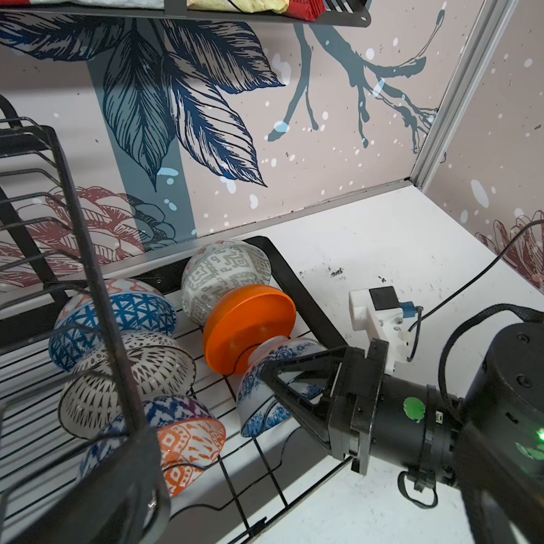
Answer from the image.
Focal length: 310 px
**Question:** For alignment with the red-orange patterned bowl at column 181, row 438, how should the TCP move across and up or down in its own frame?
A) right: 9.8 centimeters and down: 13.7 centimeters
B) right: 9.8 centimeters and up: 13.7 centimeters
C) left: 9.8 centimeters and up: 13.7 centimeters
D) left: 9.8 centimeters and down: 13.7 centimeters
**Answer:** D

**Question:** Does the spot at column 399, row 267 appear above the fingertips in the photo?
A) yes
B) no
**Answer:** A

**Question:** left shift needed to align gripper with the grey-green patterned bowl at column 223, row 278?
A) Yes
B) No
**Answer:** A

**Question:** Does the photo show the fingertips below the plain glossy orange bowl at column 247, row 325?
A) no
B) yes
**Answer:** B

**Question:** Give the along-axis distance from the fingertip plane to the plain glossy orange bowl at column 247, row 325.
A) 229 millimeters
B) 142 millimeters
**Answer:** A

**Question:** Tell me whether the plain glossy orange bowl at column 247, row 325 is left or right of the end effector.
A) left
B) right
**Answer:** A

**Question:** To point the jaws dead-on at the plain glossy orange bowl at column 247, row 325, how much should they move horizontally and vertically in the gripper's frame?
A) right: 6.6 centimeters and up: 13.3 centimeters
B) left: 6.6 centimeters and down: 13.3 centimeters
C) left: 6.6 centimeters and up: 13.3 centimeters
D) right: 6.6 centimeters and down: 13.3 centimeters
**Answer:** B

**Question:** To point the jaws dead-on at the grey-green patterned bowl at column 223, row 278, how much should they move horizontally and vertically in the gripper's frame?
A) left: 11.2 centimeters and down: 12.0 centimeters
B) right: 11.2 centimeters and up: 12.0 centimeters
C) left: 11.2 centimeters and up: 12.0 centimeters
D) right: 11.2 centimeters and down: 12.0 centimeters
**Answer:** A

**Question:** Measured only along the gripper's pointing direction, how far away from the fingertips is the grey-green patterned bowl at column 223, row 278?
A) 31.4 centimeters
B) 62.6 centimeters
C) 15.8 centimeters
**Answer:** A

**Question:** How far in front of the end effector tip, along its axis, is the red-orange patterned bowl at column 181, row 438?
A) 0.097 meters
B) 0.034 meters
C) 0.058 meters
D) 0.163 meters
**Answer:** A

